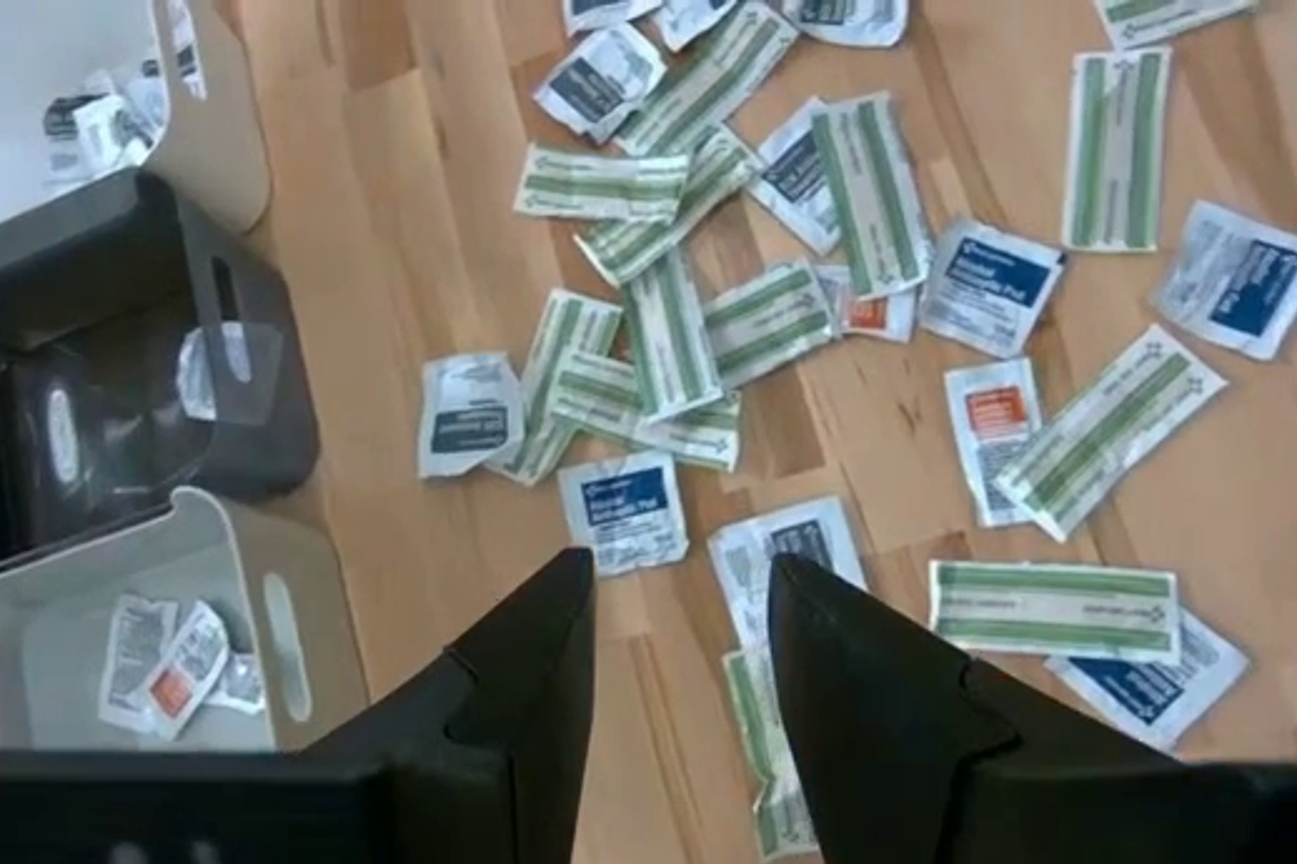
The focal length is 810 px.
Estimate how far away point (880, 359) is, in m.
0.334
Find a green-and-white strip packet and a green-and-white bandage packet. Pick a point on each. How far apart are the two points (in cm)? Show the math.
Green-and-white strip packet: at (1155, 386), depth ≈ 30.9 cm
Green-and-white bandage packet: at (1122, 78), depth ≈ 32.8 cm
Difference across the image ≈ 12.8 cm
Depth difference = 32.8 - 30.9 = 1.9 cm
Distance = sqrt(difference across the image^2 + depth difference^2) = sqrt(12.8^2 + 1.9^2) = 12.9 cm
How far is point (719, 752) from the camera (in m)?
0.325
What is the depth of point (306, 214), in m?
0.406
